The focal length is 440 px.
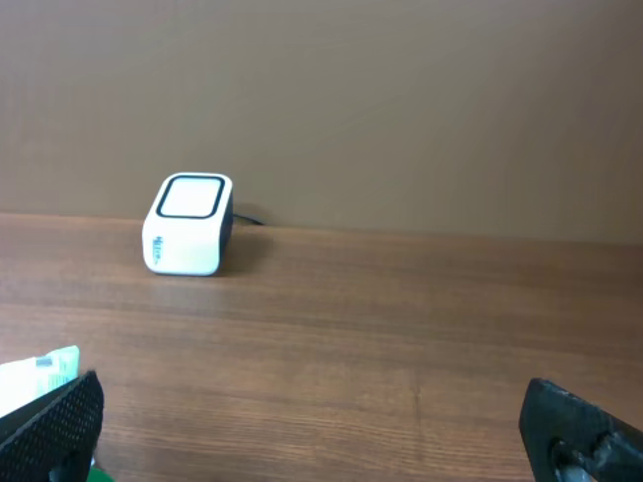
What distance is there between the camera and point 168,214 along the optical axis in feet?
1.631

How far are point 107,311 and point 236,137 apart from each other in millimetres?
279

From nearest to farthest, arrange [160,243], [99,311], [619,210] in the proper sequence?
[99,311] < [160,243] < [619,210]

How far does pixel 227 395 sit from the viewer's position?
13.33 inches

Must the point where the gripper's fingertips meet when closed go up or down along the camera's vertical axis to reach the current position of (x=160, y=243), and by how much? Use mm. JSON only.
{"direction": "up", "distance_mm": 32}

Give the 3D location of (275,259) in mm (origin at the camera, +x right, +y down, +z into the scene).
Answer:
(-58, 23, 546)

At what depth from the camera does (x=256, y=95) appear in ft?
1.832

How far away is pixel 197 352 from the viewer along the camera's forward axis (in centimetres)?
38.1

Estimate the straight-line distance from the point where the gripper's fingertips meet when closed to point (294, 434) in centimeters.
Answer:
23.8

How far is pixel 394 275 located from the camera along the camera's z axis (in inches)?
20.48

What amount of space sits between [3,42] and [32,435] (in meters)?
0.664

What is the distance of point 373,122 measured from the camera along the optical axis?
56.5 centimetres

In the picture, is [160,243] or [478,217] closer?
[160,243]

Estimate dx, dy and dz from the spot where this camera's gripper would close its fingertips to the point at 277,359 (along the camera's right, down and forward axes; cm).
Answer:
(-3.6, 6.9, 28.3)

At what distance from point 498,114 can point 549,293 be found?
9.04 inches

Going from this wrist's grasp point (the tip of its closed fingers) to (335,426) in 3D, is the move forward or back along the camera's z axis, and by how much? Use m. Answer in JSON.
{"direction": "forward", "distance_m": 0.221}

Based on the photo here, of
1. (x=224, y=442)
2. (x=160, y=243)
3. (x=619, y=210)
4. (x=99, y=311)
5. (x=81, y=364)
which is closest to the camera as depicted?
(x=224, y=442)

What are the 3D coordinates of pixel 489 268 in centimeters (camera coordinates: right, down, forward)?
(20.8, 3.4, 54.2)

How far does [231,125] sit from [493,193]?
368 millimetres

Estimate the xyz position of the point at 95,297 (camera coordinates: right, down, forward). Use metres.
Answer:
(-0.240, 0.060, 0.455)

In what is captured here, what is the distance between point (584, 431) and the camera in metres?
0.075

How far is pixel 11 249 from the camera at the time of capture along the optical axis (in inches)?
21.49

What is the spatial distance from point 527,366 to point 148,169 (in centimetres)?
52.8

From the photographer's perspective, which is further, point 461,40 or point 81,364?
point 461,40

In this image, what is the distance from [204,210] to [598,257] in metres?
0.512

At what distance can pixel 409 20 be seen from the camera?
0.510 meters

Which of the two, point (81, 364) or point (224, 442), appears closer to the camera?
point (224, 442)
